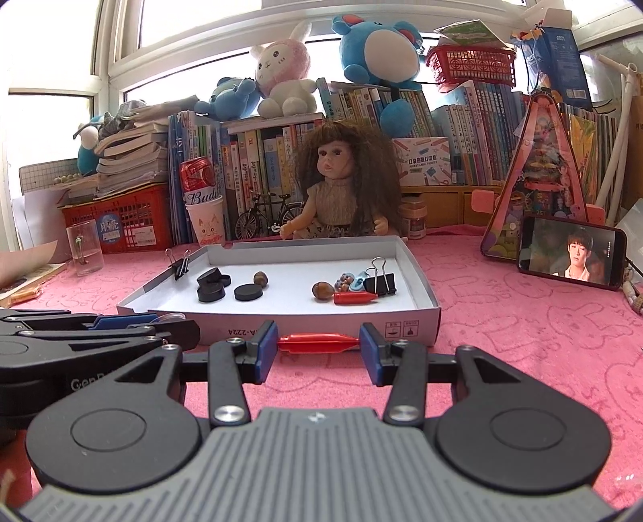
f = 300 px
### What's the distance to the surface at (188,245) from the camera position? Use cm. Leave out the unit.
61.3

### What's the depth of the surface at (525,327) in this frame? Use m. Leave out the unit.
0.224

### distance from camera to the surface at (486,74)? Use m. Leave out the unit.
0.497

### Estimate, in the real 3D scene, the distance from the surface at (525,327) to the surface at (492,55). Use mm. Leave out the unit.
608

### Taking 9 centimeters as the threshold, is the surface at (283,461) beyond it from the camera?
no

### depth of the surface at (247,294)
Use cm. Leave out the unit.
33.1

